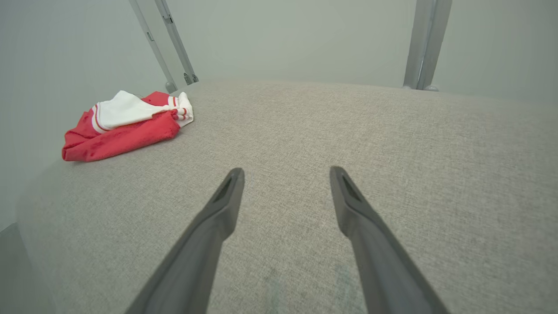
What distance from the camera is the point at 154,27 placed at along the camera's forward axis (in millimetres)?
939

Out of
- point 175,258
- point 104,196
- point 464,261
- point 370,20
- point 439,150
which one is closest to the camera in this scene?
point 175,258

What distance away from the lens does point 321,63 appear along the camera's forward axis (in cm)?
71.3

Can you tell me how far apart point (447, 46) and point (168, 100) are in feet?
2.178

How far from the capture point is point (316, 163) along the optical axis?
0.228 meters

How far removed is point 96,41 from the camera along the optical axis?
0.771 m

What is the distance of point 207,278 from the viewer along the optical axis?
0.216 feet

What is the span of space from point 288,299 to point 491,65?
0.687 meters

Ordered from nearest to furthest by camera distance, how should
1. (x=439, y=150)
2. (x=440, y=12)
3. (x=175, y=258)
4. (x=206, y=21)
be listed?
(x=175, y=258) → (x=439, y=150) → (x=440, y=12) → (x=206, y=21)

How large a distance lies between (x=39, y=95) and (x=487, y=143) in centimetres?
112.4

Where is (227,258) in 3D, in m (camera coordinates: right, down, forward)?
(-0.041, 0.083, 0.173)

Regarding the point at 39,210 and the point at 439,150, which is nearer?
the point at 439,150

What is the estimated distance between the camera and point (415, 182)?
187 millimetres

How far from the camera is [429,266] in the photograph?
0.452 ft

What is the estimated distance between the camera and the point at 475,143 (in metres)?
0.211

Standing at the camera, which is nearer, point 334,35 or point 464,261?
point 464,261

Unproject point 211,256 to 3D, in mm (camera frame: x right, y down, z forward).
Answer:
(-22, 33, 70)

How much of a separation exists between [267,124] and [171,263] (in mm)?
258

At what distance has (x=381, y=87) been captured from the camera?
1.205 feet

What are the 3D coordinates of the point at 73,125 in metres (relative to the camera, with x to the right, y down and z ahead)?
(-0.760, -0.112, 0.768)

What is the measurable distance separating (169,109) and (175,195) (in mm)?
189

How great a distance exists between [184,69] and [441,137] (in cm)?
116.4

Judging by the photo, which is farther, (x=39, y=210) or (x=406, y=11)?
(x=406, y=11)
